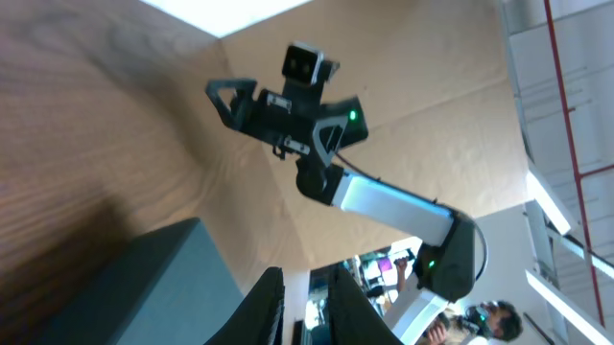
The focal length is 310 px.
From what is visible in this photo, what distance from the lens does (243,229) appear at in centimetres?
63.1

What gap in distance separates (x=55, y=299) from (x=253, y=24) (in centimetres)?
85.3

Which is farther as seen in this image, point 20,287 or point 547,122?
point 547,122

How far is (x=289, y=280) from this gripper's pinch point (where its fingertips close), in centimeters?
75.2

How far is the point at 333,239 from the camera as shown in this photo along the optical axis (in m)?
1.074

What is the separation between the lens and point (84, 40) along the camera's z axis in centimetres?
36.2

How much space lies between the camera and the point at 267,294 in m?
0.073

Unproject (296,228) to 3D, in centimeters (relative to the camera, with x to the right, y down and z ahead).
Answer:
(-4.3, 19.0, 106.8)

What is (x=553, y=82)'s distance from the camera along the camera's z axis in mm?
2636

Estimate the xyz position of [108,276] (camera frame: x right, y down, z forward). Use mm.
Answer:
(-174, 90, 268)

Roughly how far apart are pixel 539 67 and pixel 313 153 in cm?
315.0

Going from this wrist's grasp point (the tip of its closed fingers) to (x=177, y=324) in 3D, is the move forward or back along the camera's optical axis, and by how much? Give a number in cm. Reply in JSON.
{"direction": "forward", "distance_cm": 14.4}

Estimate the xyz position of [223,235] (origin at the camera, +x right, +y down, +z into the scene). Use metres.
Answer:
(-0.150, 0.108, 0.540)

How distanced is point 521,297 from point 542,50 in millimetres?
2979

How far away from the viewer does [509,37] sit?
278.3cm

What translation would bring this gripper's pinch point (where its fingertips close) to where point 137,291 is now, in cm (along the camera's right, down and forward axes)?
(-12.3, 5.2, 12.7)

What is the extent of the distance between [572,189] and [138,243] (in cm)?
361.7

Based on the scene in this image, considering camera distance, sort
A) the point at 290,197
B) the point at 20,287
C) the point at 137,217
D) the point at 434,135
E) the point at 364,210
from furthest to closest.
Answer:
the point at 290,197, the point at 434,135, the point at 364,210, the point at 137,217, the point at 20,287

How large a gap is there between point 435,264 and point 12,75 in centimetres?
56.6

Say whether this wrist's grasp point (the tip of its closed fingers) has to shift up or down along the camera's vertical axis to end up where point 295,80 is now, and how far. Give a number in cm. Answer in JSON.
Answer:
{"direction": "up", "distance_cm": 14.7}

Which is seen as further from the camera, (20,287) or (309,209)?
(309,209)

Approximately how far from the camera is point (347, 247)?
108.1 cm

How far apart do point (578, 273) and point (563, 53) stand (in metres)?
2.272

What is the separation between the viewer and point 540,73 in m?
2.689

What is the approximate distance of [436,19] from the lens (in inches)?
34.52

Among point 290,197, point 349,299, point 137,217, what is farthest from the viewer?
point 290,197

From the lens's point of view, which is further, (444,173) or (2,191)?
(444,173)
